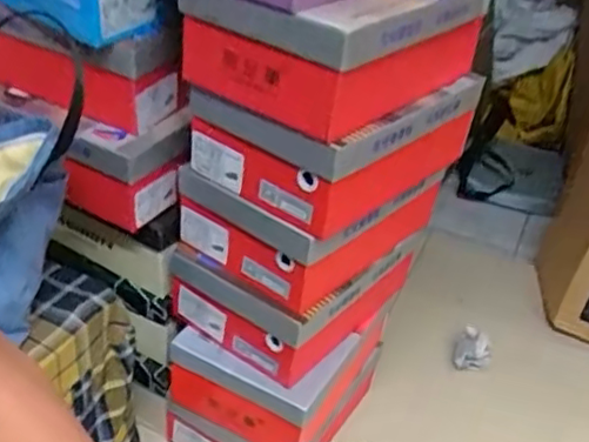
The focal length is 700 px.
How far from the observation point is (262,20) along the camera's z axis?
0.686 meters

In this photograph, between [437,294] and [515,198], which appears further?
[515,198]

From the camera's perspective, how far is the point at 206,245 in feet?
2.873

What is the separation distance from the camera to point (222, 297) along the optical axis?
2.872 feet

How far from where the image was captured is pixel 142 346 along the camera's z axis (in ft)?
3.297

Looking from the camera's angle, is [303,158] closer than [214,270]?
Yes

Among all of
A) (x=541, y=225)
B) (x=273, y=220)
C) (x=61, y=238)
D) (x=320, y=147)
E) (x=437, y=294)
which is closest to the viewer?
(x=320, y=147)

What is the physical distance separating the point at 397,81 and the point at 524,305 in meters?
0.762

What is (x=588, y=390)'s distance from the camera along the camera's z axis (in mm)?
1285

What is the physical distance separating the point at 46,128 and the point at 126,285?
276 mm

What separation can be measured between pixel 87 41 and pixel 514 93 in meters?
1.238

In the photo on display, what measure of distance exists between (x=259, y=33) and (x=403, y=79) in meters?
0.153

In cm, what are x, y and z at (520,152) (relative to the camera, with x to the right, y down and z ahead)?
(52.3, -15.8, 169.0)

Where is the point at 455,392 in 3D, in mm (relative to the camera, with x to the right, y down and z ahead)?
(303, 323, 1330)

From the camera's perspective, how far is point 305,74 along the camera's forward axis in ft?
2.216

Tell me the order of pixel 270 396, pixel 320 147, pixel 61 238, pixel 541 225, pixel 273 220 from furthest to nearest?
pixel 541 225 → pixel 61 238 → pixel 270 396 → pixel 273 220 → pixel 320 147

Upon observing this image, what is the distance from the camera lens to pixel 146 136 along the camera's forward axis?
0.888 m

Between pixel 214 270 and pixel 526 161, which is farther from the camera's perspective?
pixel 526 161

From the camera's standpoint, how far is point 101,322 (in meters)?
0.822

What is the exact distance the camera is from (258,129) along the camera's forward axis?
2.460 ft

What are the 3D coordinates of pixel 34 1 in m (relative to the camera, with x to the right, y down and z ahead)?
(-0.310, -0.261, 0.840)

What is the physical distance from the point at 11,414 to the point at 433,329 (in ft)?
3.609

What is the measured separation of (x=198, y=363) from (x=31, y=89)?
1.381ft
